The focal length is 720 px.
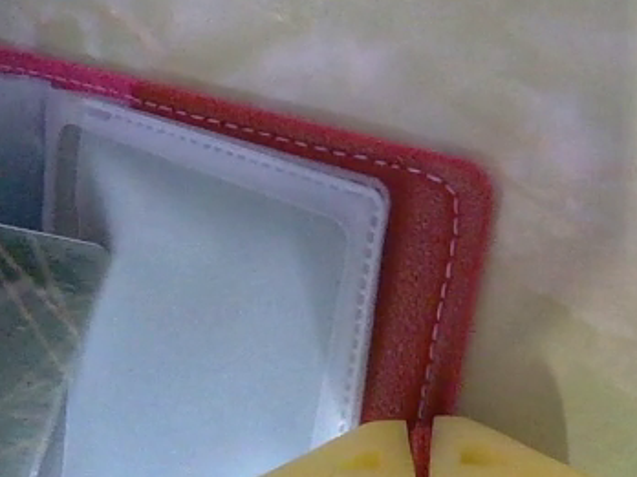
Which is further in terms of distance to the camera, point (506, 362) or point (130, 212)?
point (130, 212)

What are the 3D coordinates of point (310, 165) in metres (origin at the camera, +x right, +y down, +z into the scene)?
(-0.001, -0.010, 0.096)

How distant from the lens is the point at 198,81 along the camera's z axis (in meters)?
0.108

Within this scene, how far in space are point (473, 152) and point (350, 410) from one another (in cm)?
3.9

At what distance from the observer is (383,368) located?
97 mm

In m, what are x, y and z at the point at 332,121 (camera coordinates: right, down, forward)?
(0.002, -0.016, 0.097)

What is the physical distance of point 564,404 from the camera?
8.9cm

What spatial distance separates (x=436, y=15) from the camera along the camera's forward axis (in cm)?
8.5

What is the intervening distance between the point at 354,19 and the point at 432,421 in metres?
0.054

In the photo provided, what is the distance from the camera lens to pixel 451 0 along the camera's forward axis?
3.29 inches

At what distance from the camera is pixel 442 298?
0.301 feet

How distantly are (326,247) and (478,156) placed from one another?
0.077ft

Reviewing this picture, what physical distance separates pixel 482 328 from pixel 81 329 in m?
0.063

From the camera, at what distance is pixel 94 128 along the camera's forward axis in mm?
113

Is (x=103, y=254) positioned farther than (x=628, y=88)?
Yes

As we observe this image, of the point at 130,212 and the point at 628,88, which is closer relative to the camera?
the point at 628,88

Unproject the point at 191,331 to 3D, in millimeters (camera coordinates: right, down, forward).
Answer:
(-18, 14, 110)

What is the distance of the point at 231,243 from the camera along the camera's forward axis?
103 mm

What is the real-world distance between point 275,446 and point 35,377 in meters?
0.038

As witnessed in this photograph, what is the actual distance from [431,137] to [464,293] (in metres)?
0.020

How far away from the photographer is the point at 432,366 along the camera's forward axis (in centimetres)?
9.4
